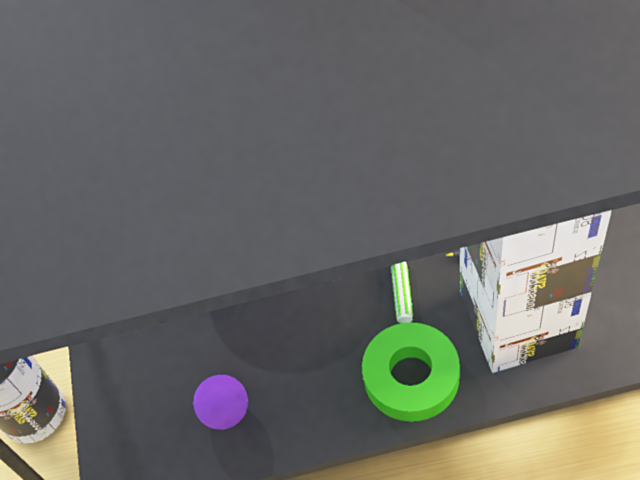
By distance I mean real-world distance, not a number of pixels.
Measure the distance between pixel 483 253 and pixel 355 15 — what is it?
0.177m

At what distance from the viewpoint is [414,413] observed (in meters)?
0.706

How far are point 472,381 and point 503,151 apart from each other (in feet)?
0.863

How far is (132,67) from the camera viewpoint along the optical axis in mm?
579

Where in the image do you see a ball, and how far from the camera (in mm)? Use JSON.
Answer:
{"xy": [220, 402], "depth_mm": 703}

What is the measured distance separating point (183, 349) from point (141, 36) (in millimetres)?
276

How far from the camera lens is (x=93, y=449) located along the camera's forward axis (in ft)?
2.412

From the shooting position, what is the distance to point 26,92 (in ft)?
1.897

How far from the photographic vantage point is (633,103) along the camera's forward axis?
0.523 metres

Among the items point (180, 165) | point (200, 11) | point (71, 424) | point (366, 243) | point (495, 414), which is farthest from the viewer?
point (71, 424)

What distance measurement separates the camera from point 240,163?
0.532m

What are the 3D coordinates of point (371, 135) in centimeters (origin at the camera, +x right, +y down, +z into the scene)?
(2.8, -5.7, 53.2)

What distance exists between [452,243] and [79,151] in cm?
21.5

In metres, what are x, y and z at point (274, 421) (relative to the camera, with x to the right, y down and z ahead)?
(-0.034, 0.136, 0.731)

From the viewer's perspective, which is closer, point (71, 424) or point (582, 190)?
point (582, 190)

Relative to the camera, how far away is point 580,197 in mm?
495

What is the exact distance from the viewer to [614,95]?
1.730ft

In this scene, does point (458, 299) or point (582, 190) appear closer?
point (582, 190)
